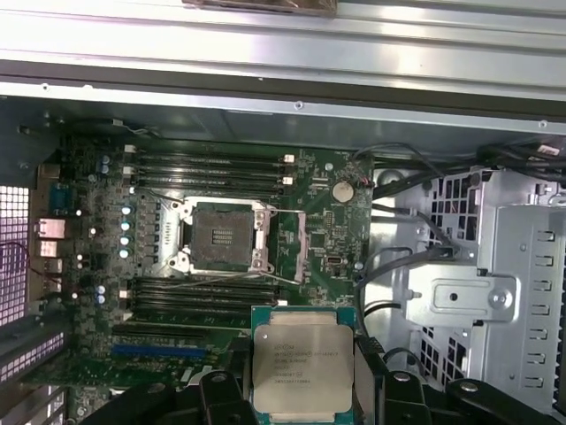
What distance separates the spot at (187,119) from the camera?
The depth is 26.9 cm.
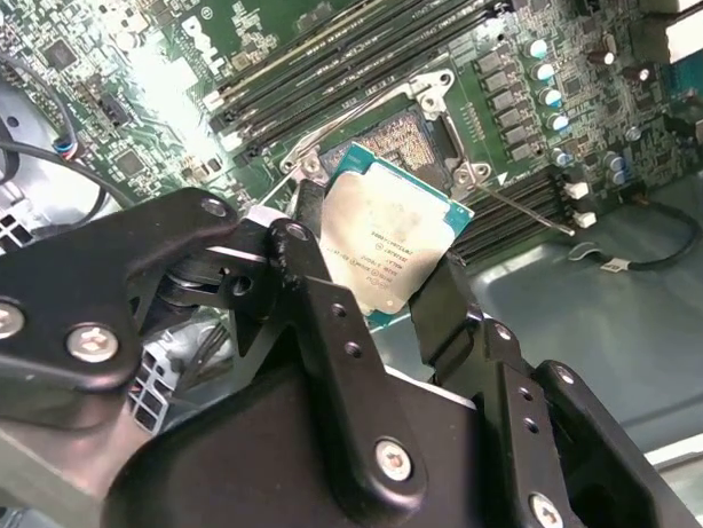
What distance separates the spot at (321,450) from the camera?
The depth is 6.6 cm.
